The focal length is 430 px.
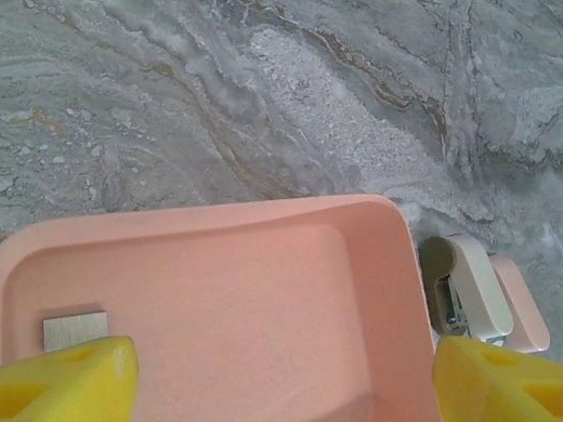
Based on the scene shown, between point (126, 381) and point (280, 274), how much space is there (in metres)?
0.14

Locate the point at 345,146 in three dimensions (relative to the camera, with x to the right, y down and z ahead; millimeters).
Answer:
(40, -40, 265)

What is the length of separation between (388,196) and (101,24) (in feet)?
0.62

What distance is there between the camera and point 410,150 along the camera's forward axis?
296mm

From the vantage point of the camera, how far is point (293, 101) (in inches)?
9.85

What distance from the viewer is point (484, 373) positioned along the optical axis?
0.07m

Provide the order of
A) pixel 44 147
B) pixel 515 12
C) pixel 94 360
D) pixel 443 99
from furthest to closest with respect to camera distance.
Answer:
pixel 515 12, pixel 443 99, pixel 44 147, pixel 94 360

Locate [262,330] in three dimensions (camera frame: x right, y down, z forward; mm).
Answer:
(-9, 59, 210)

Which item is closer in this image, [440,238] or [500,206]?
[440,238]

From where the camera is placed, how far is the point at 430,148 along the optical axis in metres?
0.31

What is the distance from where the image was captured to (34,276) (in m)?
0.16

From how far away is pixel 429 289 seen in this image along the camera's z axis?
27.3cm

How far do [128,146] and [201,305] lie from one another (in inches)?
3.19

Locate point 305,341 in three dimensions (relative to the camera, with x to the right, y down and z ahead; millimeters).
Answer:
(13, 68, 222)

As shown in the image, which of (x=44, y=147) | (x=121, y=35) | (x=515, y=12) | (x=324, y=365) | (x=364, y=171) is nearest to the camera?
(x=44, y=147)

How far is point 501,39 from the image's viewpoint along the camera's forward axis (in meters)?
0.39

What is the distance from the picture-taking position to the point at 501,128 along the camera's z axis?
362mm

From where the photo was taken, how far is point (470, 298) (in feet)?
0.84

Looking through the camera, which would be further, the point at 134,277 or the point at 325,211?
the point at 325,211

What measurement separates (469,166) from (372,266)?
0.488 feet

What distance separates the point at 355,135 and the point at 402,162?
0.04m

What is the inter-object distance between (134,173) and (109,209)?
20mm

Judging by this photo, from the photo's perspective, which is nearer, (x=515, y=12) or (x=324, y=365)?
(x=324, y=365)
